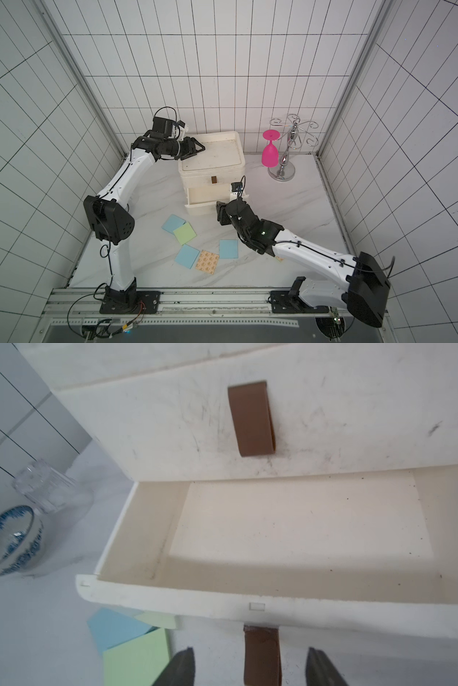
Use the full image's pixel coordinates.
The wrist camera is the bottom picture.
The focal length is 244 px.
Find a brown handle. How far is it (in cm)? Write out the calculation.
Pixel: (262, 657)
Edges: (244, 658), (280, 658)
Apparent size = 280 − 244 = 36 px
True size ≈ 2.1 cm
Distance = focal length × true size / apparent size = 244 × 2.1 / 36 = 14.2 cm
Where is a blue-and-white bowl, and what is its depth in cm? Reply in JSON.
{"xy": [2, 543], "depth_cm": 42.2}
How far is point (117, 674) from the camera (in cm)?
28.0
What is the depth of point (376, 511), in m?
0.20
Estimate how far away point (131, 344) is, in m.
0.12
